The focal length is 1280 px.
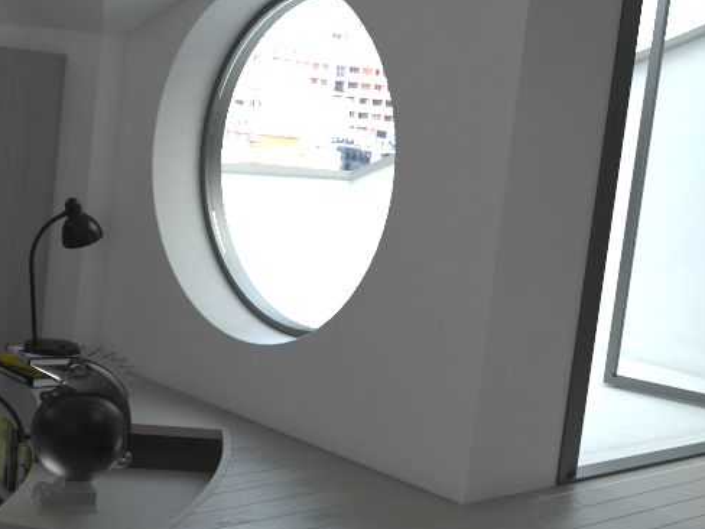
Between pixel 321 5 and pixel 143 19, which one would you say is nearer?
pixel 143 19

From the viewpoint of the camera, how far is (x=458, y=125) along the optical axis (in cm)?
435

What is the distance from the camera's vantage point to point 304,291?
24.1 metres

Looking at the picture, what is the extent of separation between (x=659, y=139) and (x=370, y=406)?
2390cm

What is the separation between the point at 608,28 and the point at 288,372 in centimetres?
177

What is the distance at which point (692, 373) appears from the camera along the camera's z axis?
89.2 feet

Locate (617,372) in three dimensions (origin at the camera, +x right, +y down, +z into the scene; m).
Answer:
(5.62, 2.28, 27.10)

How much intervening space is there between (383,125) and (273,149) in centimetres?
300

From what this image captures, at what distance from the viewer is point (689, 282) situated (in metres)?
27.3

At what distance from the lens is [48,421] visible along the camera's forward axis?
13.9 feet

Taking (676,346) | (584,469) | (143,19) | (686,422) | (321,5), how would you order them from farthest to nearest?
(321,5)
(676,346)
(686,422)
(143,19)
(584,469)

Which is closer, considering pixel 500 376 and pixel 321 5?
pixel 500 376

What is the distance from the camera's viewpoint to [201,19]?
5.38 m

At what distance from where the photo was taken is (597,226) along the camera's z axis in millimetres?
4590

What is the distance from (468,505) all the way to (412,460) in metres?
0.28

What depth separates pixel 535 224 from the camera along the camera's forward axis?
4.36 metres

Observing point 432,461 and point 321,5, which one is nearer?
point 432,461

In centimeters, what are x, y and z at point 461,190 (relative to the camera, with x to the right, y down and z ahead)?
(37, -25, 434)

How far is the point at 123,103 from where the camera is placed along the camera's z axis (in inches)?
227

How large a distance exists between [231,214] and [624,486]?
63.8ft

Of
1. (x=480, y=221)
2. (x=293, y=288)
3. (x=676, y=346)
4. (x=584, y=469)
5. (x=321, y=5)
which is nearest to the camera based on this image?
(x=480, y=221)

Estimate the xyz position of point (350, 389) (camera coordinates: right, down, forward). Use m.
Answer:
(-0.01, 0.46, 4.73)

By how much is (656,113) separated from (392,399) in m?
24.0
